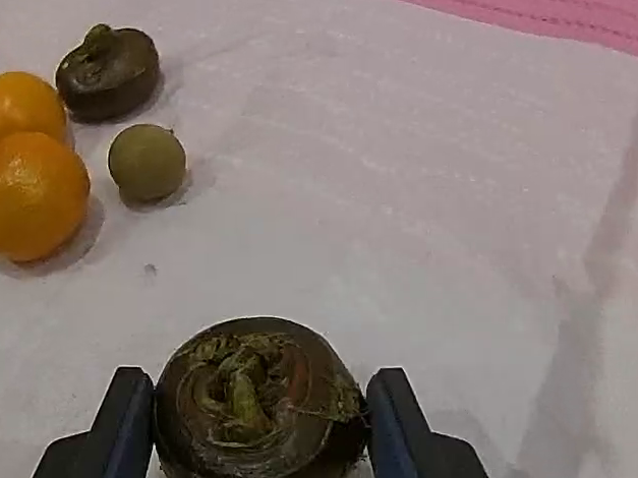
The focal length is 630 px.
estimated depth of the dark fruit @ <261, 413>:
10.7 centimeters
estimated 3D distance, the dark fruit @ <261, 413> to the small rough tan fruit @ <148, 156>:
10.8 centimeters
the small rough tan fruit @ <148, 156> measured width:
2.4 centimeters
